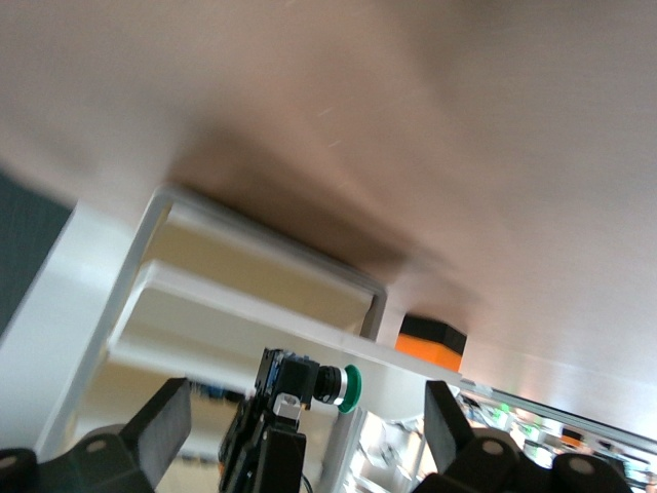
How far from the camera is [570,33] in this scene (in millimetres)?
108

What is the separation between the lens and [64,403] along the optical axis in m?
0.326

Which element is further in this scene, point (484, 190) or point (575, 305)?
point (575, 305)

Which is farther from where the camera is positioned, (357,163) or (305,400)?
(305,400)

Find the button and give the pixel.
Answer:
[343,388]

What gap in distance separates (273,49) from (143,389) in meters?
0.328

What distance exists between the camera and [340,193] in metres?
0.263

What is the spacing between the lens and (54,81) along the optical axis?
0.811 ft

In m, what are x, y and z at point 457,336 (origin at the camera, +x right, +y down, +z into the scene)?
(0.180, 0.123, 0.570)

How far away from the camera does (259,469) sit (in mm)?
267

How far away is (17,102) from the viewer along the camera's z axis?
302 millimetres

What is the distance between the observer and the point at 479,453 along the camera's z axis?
10.3 cm

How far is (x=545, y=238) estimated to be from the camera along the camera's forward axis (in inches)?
8.80

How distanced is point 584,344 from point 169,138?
1.427ft

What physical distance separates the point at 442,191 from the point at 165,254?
0.287 metres

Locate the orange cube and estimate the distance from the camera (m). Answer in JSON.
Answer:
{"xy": [431, 341], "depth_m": 0.564}

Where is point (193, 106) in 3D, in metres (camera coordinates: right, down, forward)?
(-0.076, -0.080, 0.218)

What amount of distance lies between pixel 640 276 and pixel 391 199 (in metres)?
0.150

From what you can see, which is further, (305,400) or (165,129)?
(305,400)
